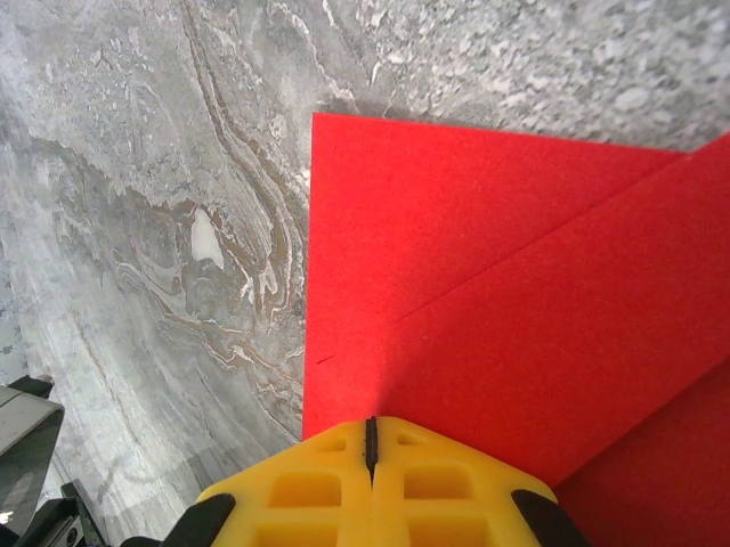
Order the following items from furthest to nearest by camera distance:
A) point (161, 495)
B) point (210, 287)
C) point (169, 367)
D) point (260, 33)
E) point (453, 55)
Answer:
point (161, 495) → point (169, 367) → point (210, 287) → point (260, 33) → point (453, 55)

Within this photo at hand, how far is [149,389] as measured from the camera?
21.0 centimetres

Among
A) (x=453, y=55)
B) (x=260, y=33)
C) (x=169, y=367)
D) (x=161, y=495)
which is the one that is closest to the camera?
(x=453, y=55)

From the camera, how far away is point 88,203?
0.747 feet

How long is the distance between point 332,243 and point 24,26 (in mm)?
281

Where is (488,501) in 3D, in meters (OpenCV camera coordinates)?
(0.017, 0.031, 0.060)

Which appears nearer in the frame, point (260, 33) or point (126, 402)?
point (260, 33)

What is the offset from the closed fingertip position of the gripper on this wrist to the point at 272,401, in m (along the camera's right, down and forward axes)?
(-0.028, 0.002, 0.035)

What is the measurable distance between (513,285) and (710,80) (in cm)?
3.3

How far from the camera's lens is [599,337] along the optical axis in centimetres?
5.9

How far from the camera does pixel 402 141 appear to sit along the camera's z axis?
76 millimetres

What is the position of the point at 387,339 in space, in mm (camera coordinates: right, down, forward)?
(4, 13, 87)

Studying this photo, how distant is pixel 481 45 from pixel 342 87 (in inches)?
1.20

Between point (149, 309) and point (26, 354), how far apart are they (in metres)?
0.485

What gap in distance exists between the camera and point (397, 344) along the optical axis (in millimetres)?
85

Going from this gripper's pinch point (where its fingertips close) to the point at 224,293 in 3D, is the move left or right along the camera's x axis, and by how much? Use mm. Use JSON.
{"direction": "left", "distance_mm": 45}

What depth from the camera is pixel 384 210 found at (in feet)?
0.266

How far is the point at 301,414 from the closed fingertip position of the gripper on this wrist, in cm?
3.1

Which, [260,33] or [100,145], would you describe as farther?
[100,145]

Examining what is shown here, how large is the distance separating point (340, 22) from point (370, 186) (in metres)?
0.032

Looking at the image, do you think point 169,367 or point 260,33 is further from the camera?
point 169,367

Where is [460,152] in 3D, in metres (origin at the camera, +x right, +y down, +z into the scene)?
(0.014, -0.019, 0.068)

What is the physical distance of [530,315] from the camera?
6.5 centimetres

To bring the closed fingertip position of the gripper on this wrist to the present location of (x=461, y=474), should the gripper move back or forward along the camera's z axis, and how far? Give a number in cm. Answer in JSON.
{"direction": "back", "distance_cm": 2.3}

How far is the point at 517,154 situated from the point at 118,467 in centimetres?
33.0

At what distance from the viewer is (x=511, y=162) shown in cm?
6.3

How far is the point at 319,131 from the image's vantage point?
0.090 meters
